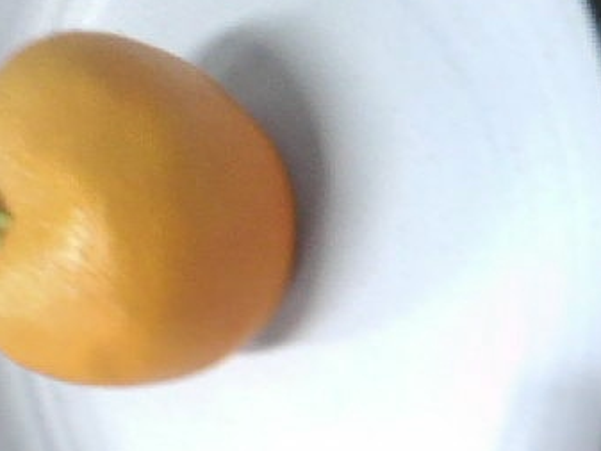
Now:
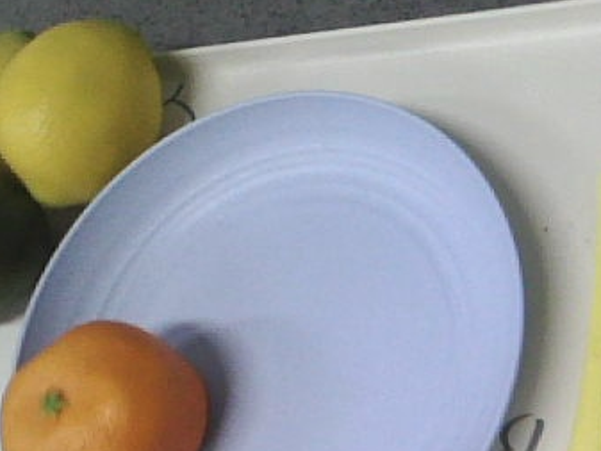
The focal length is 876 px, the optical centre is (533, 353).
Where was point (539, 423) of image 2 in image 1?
out of view
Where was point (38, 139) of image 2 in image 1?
out of view
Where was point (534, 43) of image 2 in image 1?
out of view
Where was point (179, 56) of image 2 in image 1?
out of view
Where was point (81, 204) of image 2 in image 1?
out of view
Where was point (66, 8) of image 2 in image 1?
out of view
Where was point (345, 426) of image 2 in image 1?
out of view
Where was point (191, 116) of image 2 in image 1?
out of view
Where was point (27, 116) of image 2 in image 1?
out of view
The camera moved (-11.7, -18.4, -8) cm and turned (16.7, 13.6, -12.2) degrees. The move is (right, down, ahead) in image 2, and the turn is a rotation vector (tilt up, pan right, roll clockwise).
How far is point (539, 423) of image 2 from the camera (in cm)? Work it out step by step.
In image 1: out of view, so can't triangulate
Estimated depth ≈ 33.0 cm
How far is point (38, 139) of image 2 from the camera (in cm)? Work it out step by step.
In image 1: out of view, so can't triangulate
Estimated depth ≈ 37.6 cm
